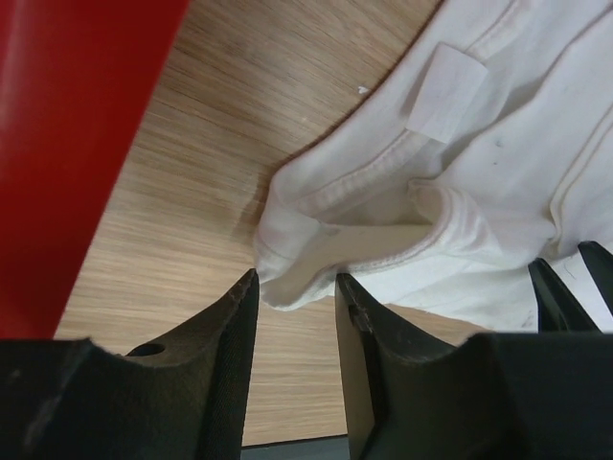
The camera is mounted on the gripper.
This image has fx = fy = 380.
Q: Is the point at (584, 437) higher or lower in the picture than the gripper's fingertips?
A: lower
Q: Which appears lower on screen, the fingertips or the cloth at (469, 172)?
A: the fingertips
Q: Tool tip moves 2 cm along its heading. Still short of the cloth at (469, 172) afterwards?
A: yes
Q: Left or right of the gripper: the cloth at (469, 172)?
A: right
